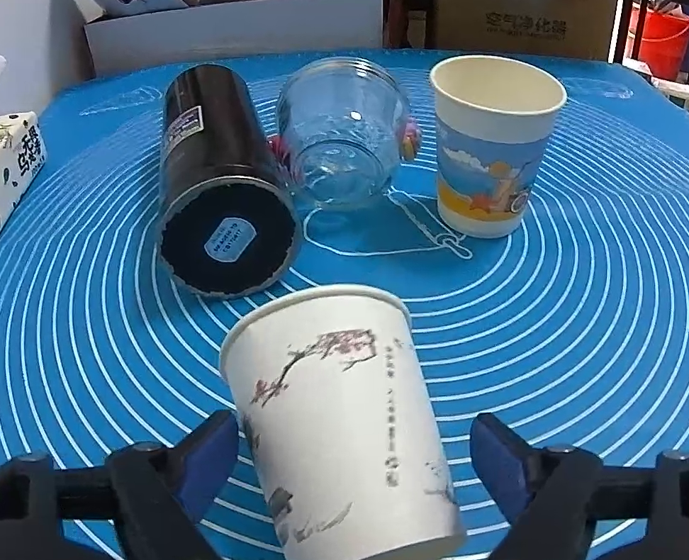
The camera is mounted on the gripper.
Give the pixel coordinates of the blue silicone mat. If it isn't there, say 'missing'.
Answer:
[639, 328]
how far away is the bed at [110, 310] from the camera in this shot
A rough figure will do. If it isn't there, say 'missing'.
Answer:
missing
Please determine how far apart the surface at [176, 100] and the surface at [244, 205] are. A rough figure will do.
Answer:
I'd say 133 mm.
